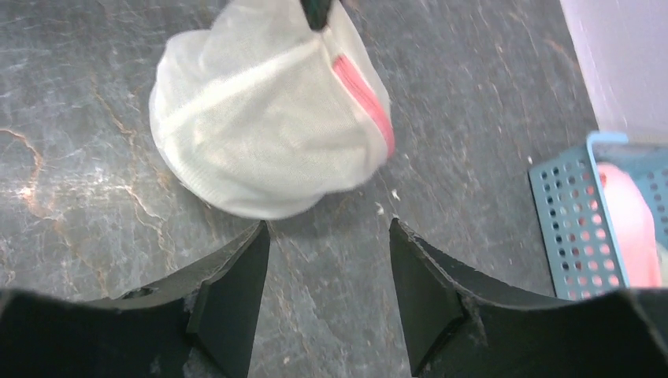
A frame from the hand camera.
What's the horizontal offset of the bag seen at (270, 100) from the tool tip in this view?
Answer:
left 4 cm
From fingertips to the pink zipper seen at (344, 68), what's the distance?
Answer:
11 cm
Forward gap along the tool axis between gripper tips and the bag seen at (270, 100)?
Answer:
10 cm
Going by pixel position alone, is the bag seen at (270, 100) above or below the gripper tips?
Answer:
above
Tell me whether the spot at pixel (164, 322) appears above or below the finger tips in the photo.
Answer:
below
